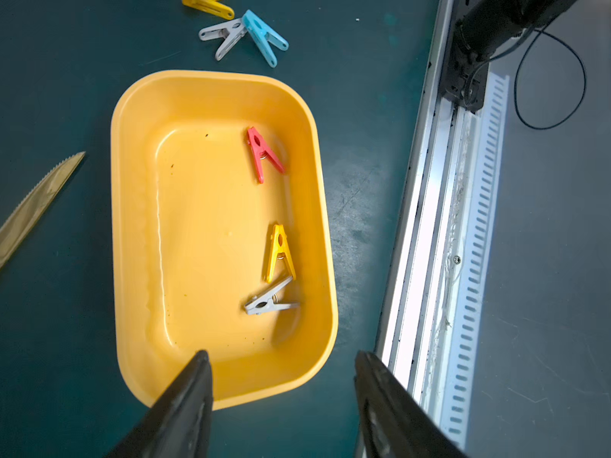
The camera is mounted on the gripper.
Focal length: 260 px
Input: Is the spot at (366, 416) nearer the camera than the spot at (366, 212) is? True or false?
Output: true
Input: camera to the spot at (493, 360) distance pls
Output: 35.6 cm
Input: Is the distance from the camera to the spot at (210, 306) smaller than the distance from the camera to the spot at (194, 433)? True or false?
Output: false
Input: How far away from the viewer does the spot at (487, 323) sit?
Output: 35.8 cm
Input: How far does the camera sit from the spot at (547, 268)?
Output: 40.4 cm
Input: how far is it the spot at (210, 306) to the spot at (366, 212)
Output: 20.1 cm
